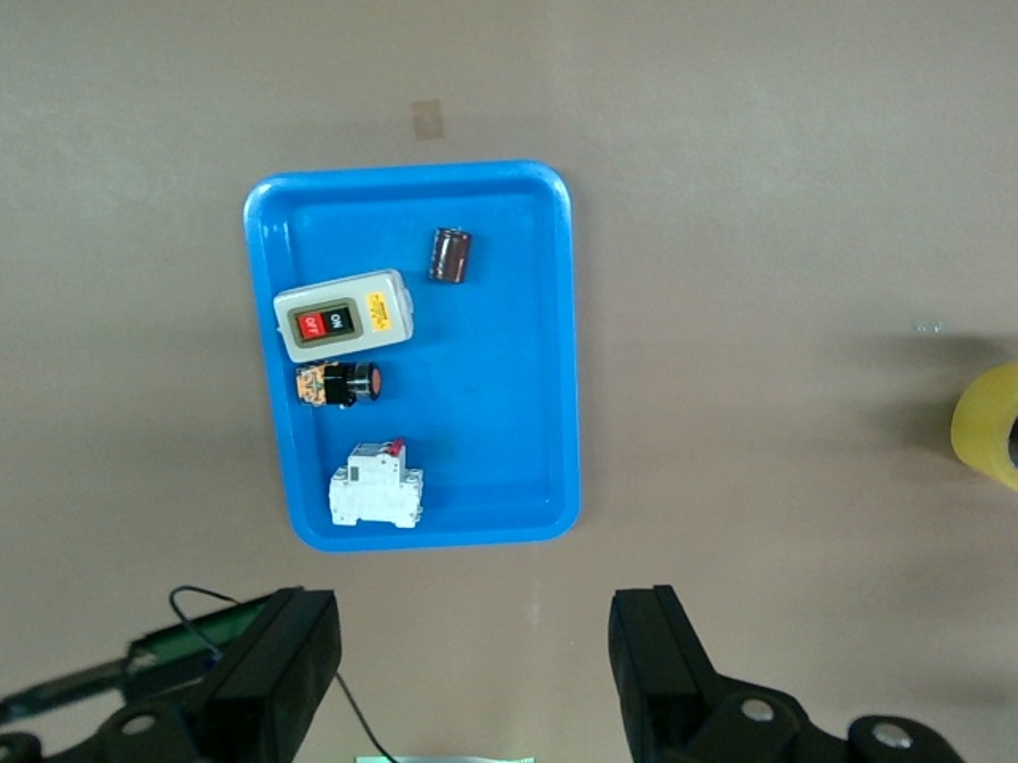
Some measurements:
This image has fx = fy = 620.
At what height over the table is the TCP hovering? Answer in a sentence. The tips are 15.7 inches up.
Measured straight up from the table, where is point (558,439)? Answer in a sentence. Its height is 0.7 inches.
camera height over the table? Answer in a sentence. It's 21.4 inches up.
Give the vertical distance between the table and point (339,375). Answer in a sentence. Its height is 1.1 inches.
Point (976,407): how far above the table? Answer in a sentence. Its height is 0.7 inches.
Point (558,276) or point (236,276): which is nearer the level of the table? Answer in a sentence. It's point (236,276).
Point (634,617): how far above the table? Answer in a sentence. It's 16.7 inches up.
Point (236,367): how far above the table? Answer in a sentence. It's 0.0 inches up.
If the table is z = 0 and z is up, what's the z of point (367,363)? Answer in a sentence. Its height is 0.7 inches.
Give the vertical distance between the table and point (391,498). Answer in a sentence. Its height is 1.5 inches.
